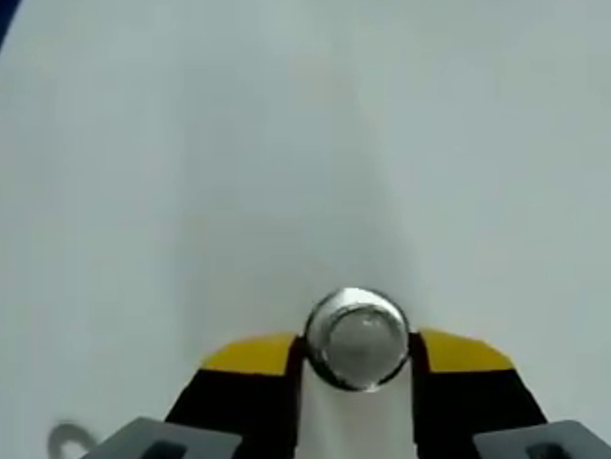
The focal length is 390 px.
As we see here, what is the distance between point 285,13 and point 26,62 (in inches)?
7.37

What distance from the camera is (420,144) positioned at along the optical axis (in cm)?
15.9

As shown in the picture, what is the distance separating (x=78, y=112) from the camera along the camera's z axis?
18.6 centimetres

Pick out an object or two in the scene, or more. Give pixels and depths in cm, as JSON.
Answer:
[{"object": "large bolt", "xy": [357, 342], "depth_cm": 13.0}]

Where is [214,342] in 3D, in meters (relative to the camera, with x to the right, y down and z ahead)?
(-0.035, 0.044, 0.145)

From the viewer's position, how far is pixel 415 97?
6.54 inches

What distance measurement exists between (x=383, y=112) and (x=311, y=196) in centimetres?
5.0

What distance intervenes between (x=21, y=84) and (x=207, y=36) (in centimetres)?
14.0

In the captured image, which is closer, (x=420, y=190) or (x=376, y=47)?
(x=420, y=190)

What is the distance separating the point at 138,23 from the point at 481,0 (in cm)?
20.7

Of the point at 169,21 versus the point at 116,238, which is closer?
the point at 116,238

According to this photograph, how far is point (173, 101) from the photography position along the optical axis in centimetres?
17.9

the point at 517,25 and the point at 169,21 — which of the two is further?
the point at 169,21

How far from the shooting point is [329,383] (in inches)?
5.10

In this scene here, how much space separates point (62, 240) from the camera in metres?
0.165

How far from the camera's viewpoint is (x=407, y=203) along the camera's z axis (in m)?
0.153

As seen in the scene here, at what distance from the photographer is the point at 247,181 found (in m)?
0.163

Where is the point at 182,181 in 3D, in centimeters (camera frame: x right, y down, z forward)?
(-5.4, -2.0, 16.6)
